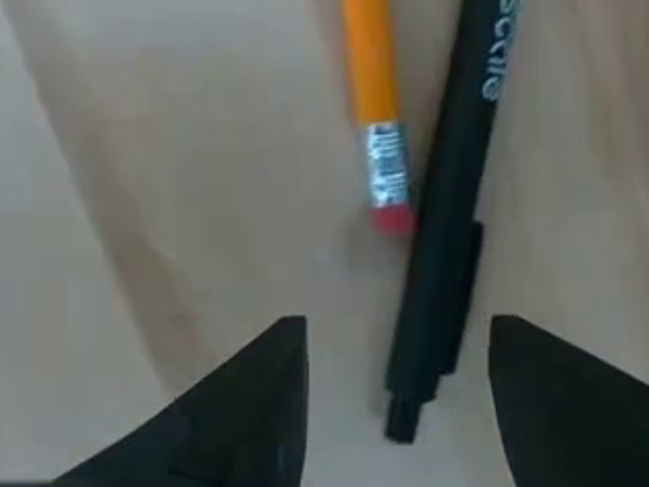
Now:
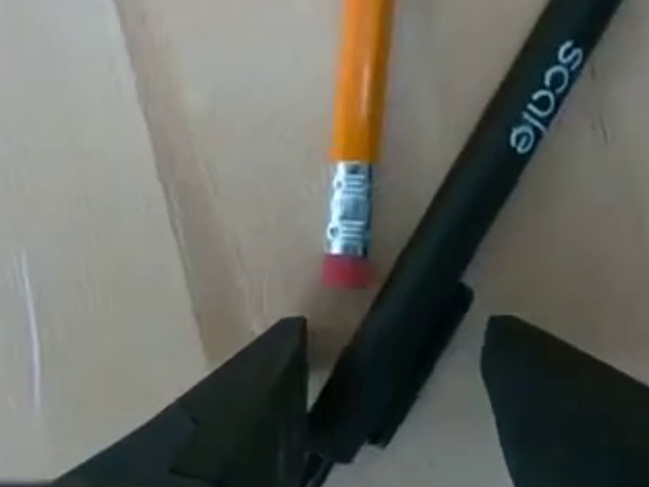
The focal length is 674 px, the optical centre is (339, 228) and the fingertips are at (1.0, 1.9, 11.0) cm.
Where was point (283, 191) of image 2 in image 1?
[185, 118]
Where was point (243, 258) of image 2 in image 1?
[149, 180]
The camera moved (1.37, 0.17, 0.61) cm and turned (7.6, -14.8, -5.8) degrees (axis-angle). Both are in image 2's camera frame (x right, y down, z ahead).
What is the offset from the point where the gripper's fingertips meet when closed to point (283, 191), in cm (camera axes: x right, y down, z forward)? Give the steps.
Match in image 1: (185, 118)
Lens distortion: small
Corrected for the turn = (185, 118) rotated by (-7.6, 14.8, 5.8) degrees = (369, 204)
Shift in x = 369 - 283 = 86 px
Pixels from centre = 369 - 339 = 30 px
Depth = (focal length × move right - pixels from centre × move ahead) / shift = (674 × 1.37 - 30 × 0.61) / 86 = (923.38 - 18.3) / 86 = 905.08 / 86 = 10.5 cm
Right of the camera = (x - centre x) × depth / focal length = (283 - 339) × 10.5 / 674 = -0.9 cm
Down from the camera = (y - centre y) × depth / focal length = (191 - 228) × 10.5 / 674 = -0.6 cm
From the fingertips = (right, down, depth) - fingertips = (-0.9, -0.6, 10.5) - (1.0, 1.9, 11.0) = (-1.9, -2.5, -0.5) cm
Between the fingers? no
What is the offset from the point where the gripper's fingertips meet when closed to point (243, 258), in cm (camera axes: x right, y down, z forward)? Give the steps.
Match in image 1: (149, 180)
Lens distortion: small
Corrected for the turn = (149, 180) rotated by (-7.6, 14.8, 5.8) degrees = (329, 260)
Shift in x = 329 - 243 = 86 px
Pixels from centre = 329 - 339 = -10 px
Depth = (focal length × move right - pixels from centre × move ahead) / shift = (674 × 1.37 - (-10) × 0.61) / 86 = (923.38 - (-6.1)) / 86 = 929.48 / 86 = 10.8 cm
Right of the camera = (x - centre x) × depth / focal length = (243 - 339) × 10.8 / 674 = -1.5 cm
Down from the camera = (y - centre y) × depth / focal length = (258 - 228) × 10.8 / 674 = 0.5 cm
From the fingertips = (right, down, depth) - fingertips = (-1.5, 0.5, 10.8) - (1.0, 1.9, 11.0) = (-2.5, -1.4, -0.2) cm
Between the fingers? maybe
